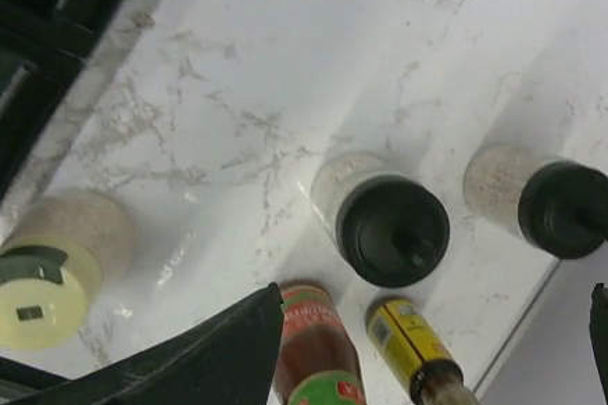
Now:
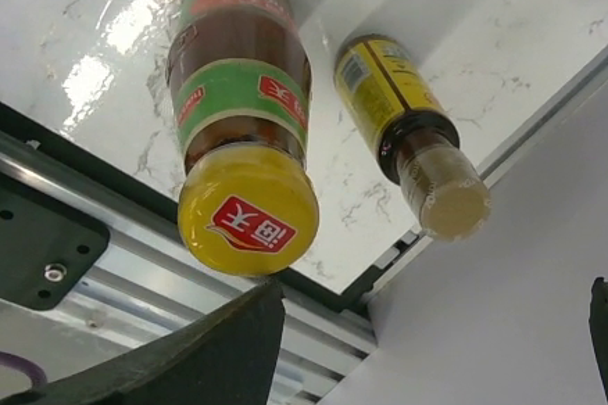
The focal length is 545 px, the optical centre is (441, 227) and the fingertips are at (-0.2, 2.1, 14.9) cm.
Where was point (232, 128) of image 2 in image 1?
out of view
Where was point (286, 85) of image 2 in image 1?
[350, 381]
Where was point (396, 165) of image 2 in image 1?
[422, 398]
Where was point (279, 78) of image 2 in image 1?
[346, 378]
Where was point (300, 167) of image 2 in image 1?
out of view
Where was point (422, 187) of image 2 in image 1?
out of view
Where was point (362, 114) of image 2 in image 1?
[393, 363]
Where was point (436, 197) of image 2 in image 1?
out of view
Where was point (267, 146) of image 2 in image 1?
out of view
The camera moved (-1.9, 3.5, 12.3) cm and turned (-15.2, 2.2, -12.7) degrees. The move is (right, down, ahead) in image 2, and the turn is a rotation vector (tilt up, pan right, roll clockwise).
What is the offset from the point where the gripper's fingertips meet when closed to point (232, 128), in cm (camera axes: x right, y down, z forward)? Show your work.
In image 1: out of view, so can't triangulate
Estimated depth ≈ 14.2 cm
Right of the camera = (x - centre x) * depth / focal length = (232 - 441) * 14.2 / 545 = -5.4 cm
Down from the camera = (y - centre y) * depth / focal length = (128 - 227) * 14.2 / 545 = -2.6 cm
Offset = (right, down, depth) - fingertips = (-5.4, -2.6, 14.2) - (-0.2, 2.1, 14.9) = (-5.2, -4.7, -0.7) cm
Would closing now pinch that exact spot? no
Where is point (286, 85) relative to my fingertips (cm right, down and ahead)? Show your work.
In image 1: (350, 381)
Lens distortion: small
Without the rotation = (350, 381) rotated by (15.2, -2.2, 12.7) degrees = (317, 209)
Shift in y = 209 - 85 = 124 px
Pixels from centre = 209 - 227 = -18 px
Depth = (focal length * move down - pixels from centre * move ahead) / shift = (545 * 3.5 - (-18) * 12.3) / 124 = (1907.5 - (-221.4)) / 124 = 2128.9 / 124 = 17.2 cm
Right of the camera = (x - centre x) * depth / focal length = (286 - 441) * 17.2 / 545 = -4.9 cm
Down from the camera = (y - centre y) * depth / focal length = (85 - 227) * 17.2 / 545 = -4.5 cm
Offset = (right, down, depth) - fingertips = (-4.9, -4.5, 17.2) - (-0.2, 2.1, 14.9) = (-4.7, -6.6, 2.3) cm
Would closing now pinch that exact spot? no
